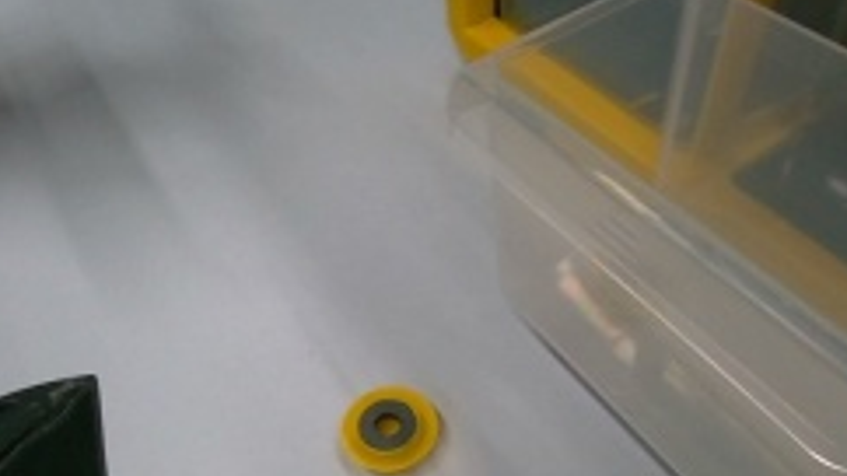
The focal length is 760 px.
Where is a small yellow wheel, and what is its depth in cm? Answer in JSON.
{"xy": [390, 428], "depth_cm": 23.5}
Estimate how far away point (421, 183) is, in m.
0.305
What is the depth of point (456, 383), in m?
0.246
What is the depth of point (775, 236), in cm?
21.9
